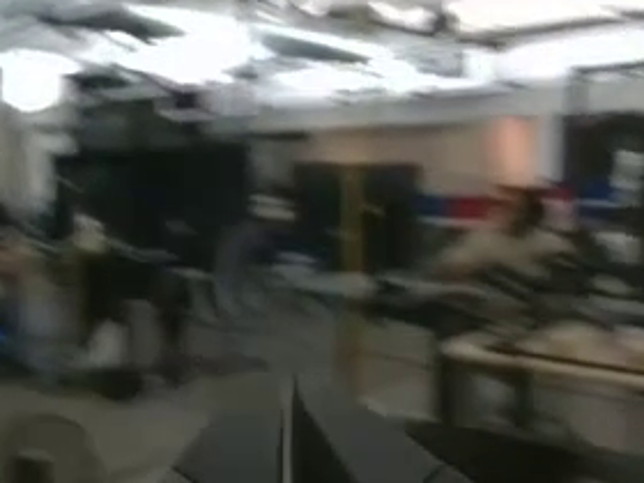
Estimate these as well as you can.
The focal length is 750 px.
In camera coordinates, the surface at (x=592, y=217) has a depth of 165.9 in.
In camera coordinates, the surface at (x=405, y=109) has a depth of 194.5 in.
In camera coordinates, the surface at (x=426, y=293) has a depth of 129.0 in.
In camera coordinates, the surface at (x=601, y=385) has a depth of 99.4 in.
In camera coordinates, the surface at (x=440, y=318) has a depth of 126.9 in.
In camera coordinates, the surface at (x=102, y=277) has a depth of 202.4 in.
